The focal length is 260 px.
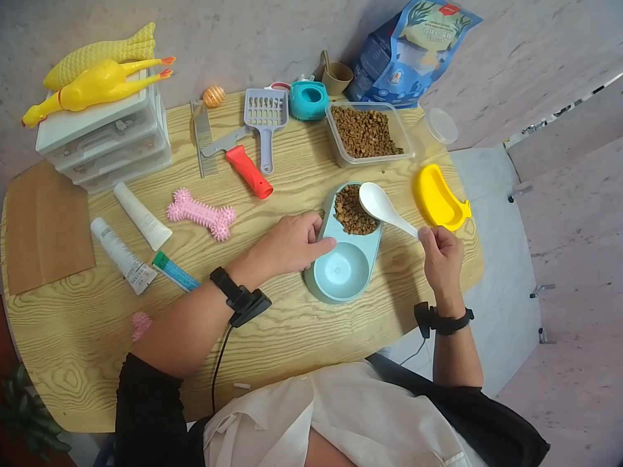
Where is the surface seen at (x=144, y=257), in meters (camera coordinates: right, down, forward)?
(-0.282, 0.044, 0.361)

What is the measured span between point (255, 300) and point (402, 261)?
29.7 centimetres

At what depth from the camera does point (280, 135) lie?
1.551ft

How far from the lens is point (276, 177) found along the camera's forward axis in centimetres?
45.3

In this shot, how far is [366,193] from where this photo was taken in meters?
0.402

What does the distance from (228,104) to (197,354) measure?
0.465 meters

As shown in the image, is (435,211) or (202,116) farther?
(435,211)

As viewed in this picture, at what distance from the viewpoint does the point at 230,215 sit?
0.393m

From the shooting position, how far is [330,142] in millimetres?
491

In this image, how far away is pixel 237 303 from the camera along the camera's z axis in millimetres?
331

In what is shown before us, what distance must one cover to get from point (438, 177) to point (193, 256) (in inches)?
21.22

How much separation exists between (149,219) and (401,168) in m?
0.517

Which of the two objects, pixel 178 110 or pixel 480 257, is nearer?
pixel 178 110

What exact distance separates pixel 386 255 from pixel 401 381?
10.53 inches

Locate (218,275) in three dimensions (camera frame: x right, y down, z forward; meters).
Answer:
(-0.126, 0.058, 0.328)

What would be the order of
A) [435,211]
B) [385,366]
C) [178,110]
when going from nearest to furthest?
1. [178,110]
2. [385,366]
3. [435,211]

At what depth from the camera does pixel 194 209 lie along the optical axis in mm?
378

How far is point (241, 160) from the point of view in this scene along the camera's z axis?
0.419 metres

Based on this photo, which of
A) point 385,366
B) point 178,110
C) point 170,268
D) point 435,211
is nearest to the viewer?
point 170,268

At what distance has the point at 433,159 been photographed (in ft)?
1.836

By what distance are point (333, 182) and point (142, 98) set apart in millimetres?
361

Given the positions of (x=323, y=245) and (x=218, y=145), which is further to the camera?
(x=218, y=145)

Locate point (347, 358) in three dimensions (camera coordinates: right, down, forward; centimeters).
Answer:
(6.6, 23.2, 42.8)
